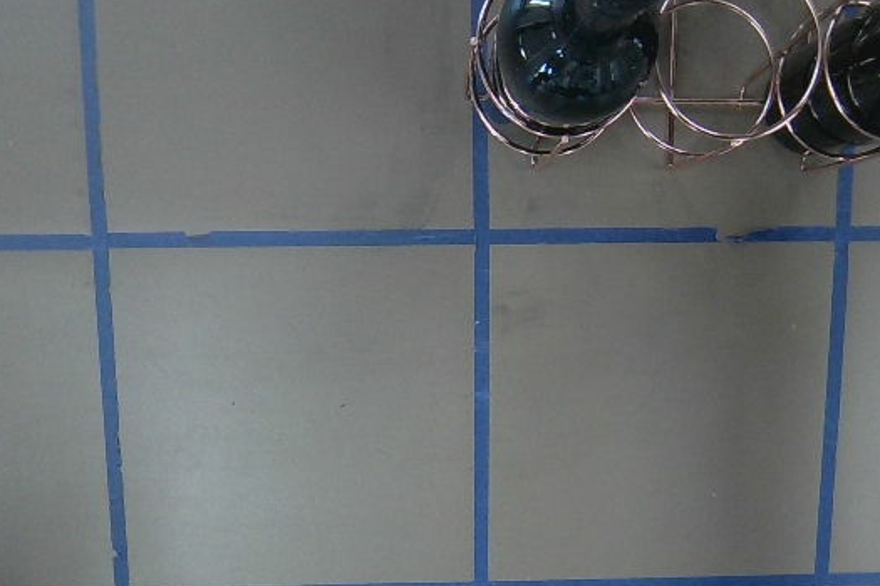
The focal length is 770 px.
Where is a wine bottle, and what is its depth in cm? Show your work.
Pixel: (575, 49)
Edge pixels: (498, 61), (652, 61)
Apparent size = 652 - 498 = 154 px
Physical size ≈ 6.6 cm
Depth = focal length · physical size / apparent size = 770 · 6.6 / 154 = 33.0 cm
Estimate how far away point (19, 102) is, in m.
0.481
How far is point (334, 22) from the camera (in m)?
0.480
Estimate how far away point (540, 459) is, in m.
0.526
